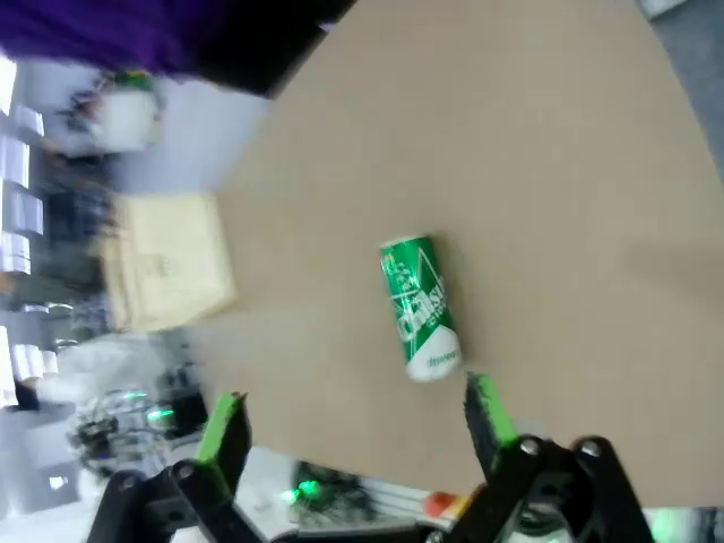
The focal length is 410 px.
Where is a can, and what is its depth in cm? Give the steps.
Location: (408, 259)
Edges: (403, 238), (438, 378)
Apparent size = √((438 - 403)² + (378 - 238)²) = 144 px
Real size ≈ 13.7 cm
Distance = focal length · real size / apparent size = 410 · 13.7 / 144 = 39.0 cm
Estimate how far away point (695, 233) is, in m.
0.218
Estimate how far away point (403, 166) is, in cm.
41.9
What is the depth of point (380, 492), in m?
0.761
